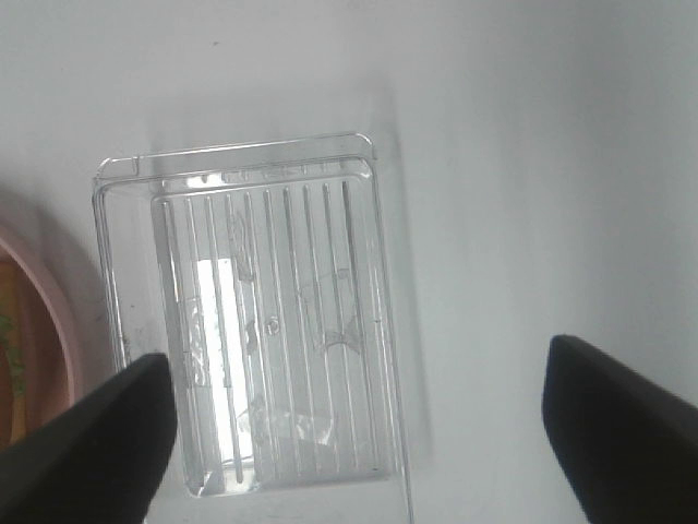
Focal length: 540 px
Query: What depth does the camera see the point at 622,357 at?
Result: 30.1 centimetres
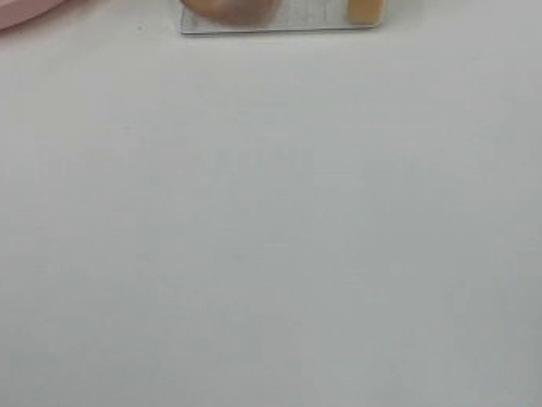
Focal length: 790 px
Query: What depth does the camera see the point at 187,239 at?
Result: 38.1 centimetres
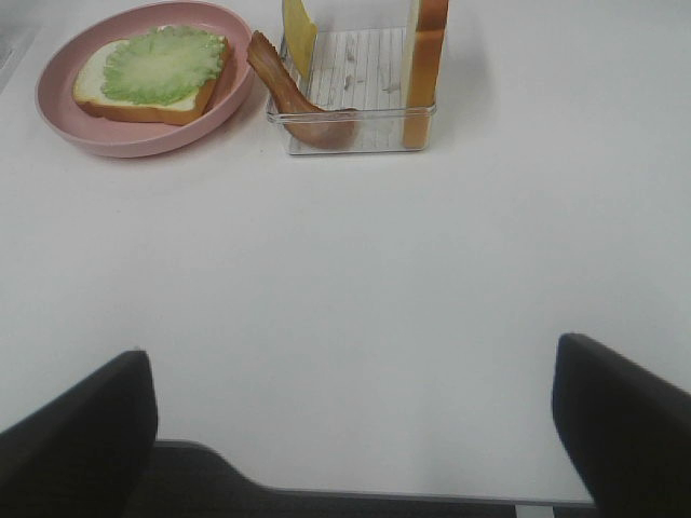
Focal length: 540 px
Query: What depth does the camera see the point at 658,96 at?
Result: 45.0 centimetres
